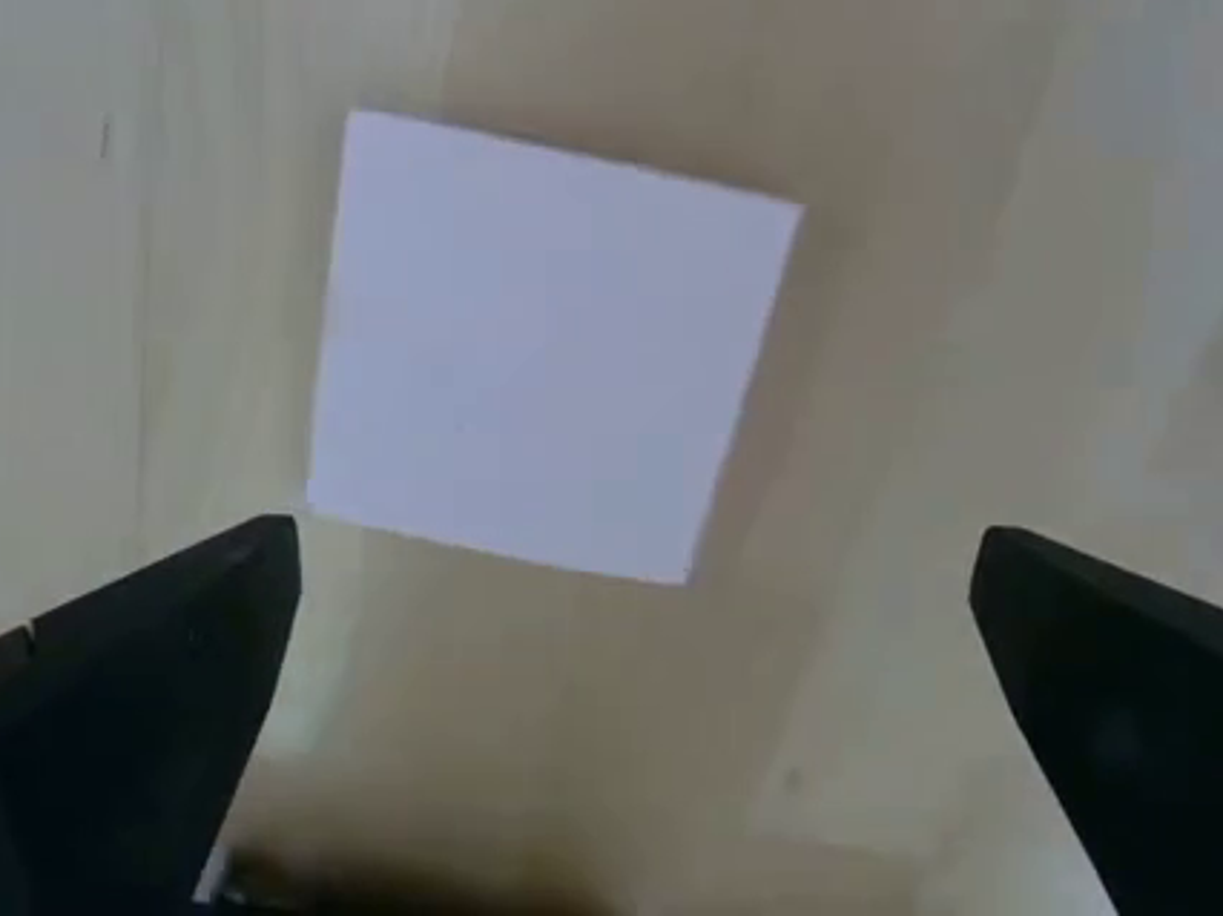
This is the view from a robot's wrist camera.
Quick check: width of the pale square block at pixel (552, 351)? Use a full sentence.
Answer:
For the pale square block at pixel (552, 351), the width is 7.8 cm.
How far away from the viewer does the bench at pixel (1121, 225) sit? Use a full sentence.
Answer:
The estimated depth of the bench at pixel (1121, 225) from the camera is 15.8 cm.
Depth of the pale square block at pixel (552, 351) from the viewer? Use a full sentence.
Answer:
The pale square block at pixel (552, 351) is at a depth of 17.1 cm.
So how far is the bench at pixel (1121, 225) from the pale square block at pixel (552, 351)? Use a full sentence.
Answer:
The direct distance between the bench at pixel (1121, 225) and the pale square block at pixel (552, 351) works out to 10.0 cm.
